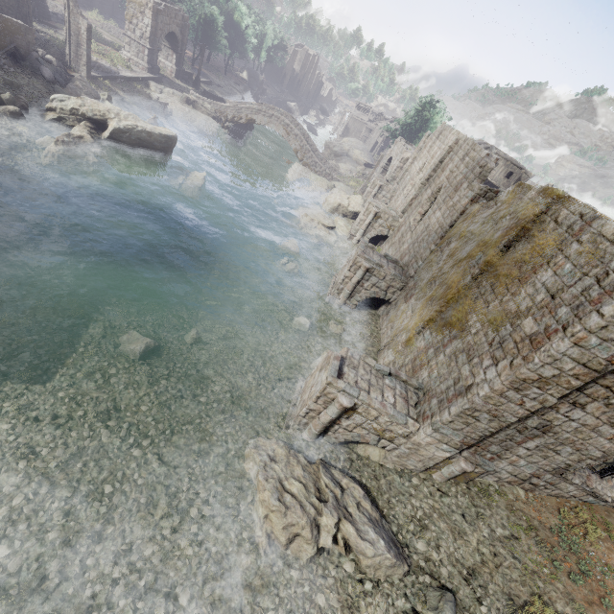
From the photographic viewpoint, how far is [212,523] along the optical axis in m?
8.12

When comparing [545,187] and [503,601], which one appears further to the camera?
[545,187]

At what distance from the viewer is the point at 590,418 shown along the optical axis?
8.17m

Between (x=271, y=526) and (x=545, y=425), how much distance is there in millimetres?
8042

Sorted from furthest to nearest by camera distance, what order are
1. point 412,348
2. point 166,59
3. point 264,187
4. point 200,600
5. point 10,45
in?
point 166,59 > point 264,187 > point 10,45 > point 412,348 > point 200,600

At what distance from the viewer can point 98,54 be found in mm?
28781

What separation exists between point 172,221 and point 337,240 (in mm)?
12950

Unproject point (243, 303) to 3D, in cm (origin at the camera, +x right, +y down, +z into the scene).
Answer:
(-339, -18, 1630)

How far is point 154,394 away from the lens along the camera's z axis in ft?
34.3

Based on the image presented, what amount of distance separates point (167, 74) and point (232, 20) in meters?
28.1

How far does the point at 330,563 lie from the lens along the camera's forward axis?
8.10 meters

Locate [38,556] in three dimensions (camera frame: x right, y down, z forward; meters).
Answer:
(-5.77, 5.37, 6.60)

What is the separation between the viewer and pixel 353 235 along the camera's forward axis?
86.0 feet

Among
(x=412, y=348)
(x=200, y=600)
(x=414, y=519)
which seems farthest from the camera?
(x=412, y=348)

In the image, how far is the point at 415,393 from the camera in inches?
432

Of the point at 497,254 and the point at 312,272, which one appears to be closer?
the point at 497,254

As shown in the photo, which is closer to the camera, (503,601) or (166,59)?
(503,601)

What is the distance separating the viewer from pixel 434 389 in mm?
10023

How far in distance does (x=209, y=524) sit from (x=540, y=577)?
927cm

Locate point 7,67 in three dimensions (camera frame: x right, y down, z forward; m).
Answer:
(-19.03, -15.19, 19.48)

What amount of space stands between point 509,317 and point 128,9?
43.2 metres

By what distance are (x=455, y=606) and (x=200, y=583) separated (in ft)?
20.5

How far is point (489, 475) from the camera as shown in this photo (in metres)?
10.4
